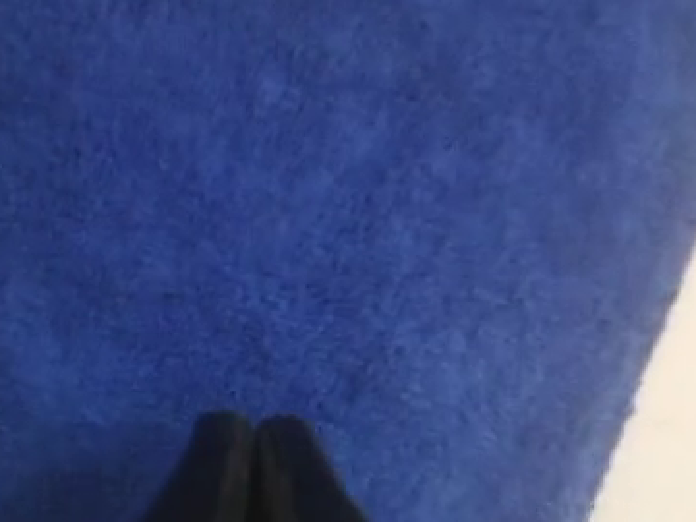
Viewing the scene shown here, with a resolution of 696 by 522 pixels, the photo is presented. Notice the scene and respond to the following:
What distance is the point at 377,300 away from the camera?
5.37 inches

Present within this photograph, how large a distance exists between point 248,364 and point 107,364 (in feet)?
0.063

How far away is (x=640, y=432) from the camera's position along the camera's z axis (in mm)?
164

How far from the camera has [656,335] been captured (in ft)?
0.516

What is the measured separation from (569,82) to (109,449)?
0.084 meters

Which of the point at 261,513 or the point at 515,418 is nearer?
the point at 261,513

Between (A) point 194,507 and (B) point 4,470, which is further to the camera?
(B) point 4,470

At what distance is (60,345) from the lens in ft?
0.403

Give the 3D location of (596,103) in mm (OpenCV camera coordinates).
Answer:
(36, -23, 146)

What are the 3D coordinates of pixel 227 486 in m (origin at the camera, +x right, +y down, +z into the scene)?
(-0.012, 0.023, 0.096)

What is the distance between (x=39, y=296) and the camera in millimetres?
122

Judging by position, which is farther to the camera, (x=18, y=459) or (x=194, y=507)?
(x=18, y=459)

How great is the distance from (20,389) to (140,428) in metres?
0.017

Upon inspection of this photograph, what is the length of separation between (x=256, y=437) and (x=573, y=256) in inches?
2.42

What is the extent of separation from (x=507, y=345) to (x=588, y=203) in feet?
0.081

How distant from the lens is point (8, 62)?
118 millimetres

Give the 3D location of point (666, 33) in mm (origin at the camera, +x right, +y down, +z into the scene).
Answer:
(46, -33, 144)

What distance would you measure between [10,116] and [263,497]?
0.060 meters

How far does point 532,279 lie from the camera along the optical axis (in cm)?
14.5

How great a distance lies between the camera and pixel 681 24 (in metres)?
0.144

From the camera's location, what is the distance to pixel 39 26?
0.389 ft
